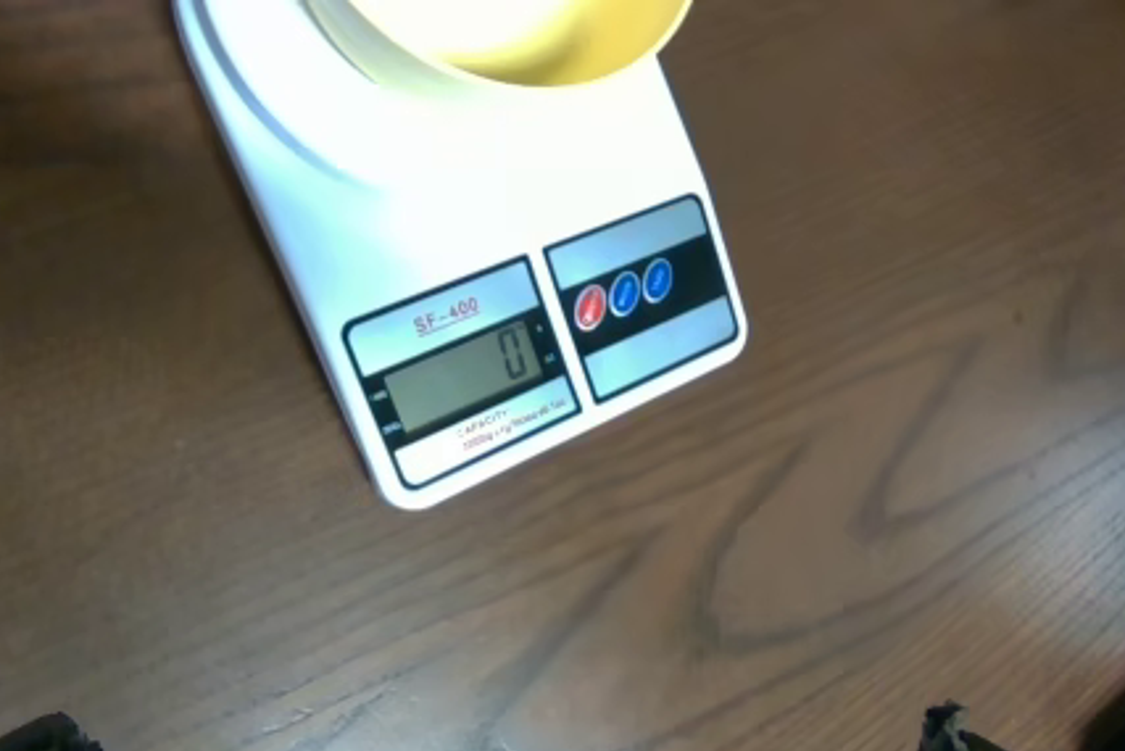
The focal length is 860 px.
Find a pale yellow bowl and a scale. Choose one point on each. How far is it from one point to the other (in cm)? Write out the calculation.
Pale yellow bowl: at (549, 43), depth: about 26.1 cm
Scale: at (491, 220), depth: about 27.2 cm
Offset in the image plane: about 5.4 cm
Depth offset = 27.2 - 26.1 = 1.1 cm
Straight-line distance = sqrt(offset in the image plane^2 + depth offset^2) = sqrt(5.4^2 + 1.1^2) = 5.5 cm
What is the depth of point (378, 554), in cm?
27.7
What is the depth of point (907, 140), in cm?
37.7
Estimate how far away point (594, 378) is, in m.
0.291
